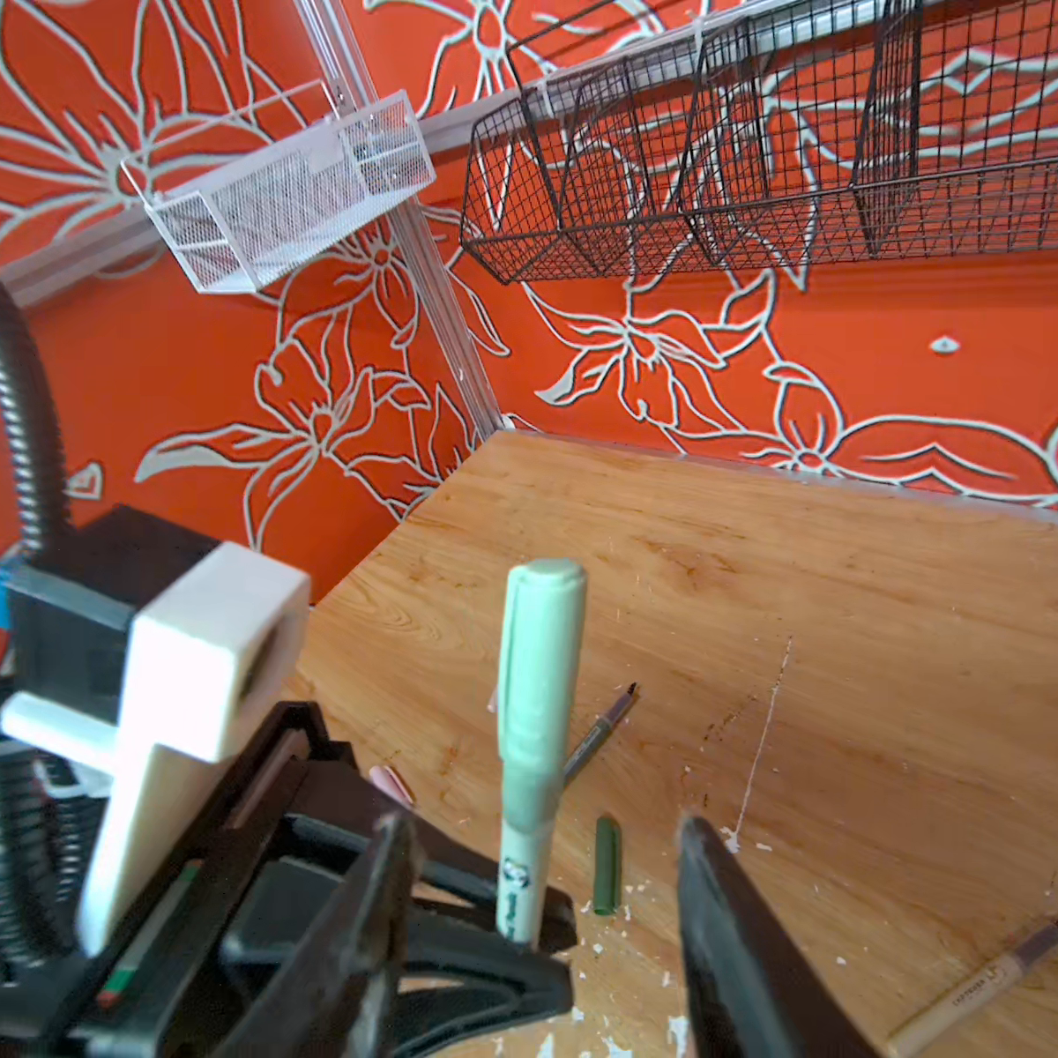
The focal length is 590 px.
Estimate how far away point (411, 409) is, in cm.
88.3
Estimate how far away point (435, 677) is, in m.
0.605
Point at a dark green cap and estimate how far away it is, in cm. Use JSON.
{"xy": [606, 865], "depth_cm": 41.2}
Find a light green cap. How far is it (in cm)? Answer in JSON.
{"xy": [542, 642], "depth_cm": 10.6}
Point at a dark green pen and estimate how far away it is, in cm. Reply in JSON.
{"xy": [599, 733], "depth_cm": 49.1}
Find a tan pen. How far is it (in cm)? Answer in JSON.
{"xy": [989, 979], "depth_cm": 31.0}
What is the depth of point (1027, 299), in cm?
45.7
